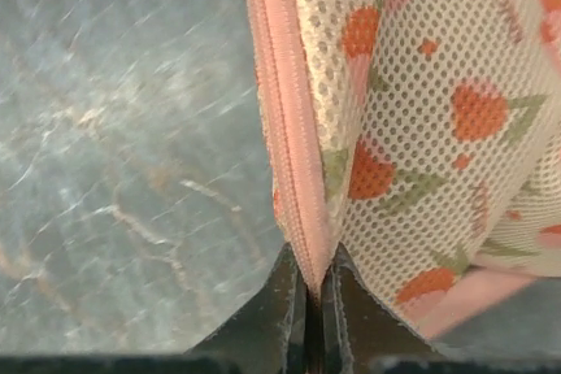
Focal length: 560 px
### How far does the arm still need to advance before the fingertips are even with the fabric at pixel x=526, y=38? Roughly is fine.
3 inches

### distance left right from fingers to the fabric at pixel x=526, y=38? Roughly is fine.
3 inches to the right

